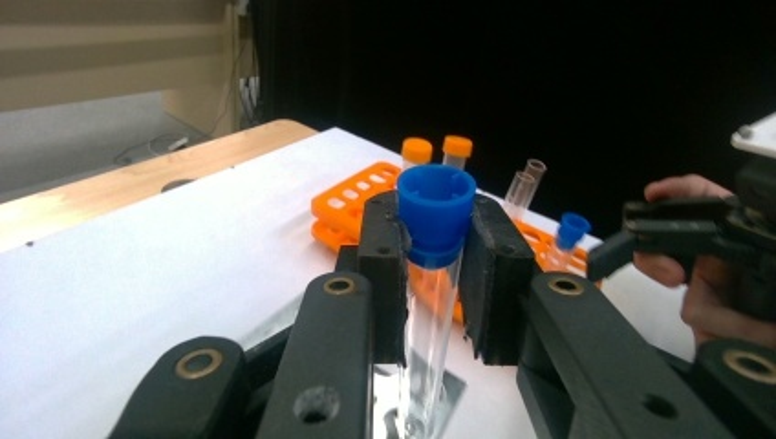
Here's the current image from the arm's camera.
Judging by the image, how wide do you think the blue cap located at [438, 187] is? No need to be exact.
17 mm
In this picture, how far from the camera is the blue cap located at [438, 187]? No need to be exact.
115 mm
